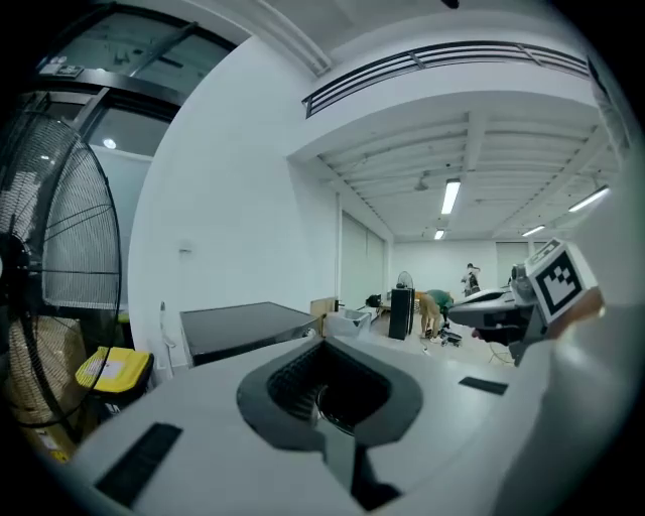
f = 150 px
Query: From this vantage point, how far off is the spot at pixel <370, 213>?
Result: Depth: 11.9 ft.
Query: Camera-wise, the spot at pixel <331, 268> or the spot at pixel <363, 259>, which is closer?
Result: Should be the spot at pixel <331, 268>.
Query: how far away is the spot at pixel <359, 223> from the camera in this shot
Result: That's 11.9 ft.
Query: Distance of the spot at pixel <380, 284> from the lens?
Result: I'd estimate 16.9 ft.
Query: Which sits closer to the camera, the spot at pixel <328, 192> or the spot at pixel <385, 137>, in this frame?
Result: That's the spot at pixel <385, 137>.
